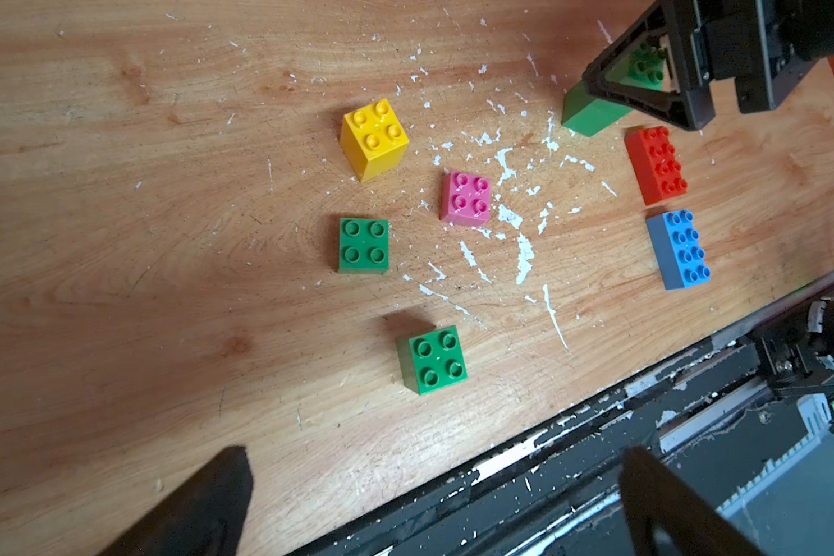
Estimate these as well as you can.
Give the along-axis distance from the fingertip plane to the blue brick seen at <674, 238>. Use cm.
23.4 cm
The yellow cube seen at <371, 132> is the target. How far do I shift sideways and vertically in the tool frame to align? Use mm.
38 mm to the left, 43 mm up
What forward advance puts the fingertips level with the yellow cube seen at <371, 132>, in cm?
18.2 cm
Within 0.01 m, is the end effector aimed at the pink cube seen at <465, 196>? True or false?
false
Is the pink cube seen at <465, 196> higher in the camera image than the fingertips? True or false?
true
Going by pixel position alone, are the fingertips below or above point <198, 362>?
below
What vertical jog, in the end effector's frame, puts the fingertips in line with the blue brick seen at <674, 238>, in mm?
49 mm down
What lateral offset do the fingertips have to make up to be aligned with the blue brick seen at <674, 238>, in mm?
210 mm to the right
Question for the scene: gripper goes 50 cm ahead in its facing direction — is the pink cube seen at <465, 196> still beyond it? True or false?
false
